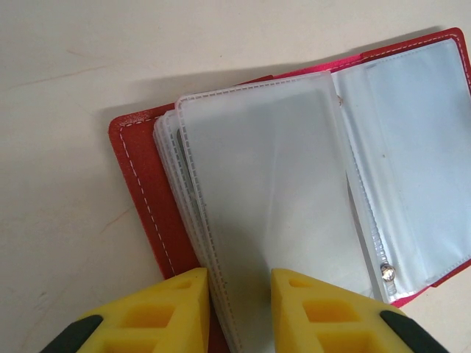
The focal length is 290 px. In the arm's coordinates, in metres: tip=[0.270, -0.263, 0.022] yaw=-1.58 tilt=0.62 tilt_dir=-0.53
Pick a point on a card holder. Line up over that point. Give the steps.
Card holder: at (257, 183)
Going straight down, the gripper lands at: (240, 283)
Error right in the picture ≈ 0.005 m
Error up in the picture ≈ 0.032 m
Picture right, in the arm's axes = (cos(yaw), sin(yaw)) = (cos(-1.58), sin(-1.58)) = (-0.009, -1.000)
Picture up, in the arm's axes = (-sin(yaw), cos(yaw)) = (1.000, -0.009)
Move = error right * picture right + error up * picture up = 0.005 * (-0.009, -1.000) + 0.032 * (1.000, -0.009) = (0.032, -0.005) m
New position = tip + move = (0.270, -0.263) + (0.032, -0.005) = (0.302, -0.268) m
Length of the move = sqrt(0.032^2 + (-0.005)^2) = 0.032 m
Lined up already (within 0.02 m)? 0.032 >= 0.02, so no
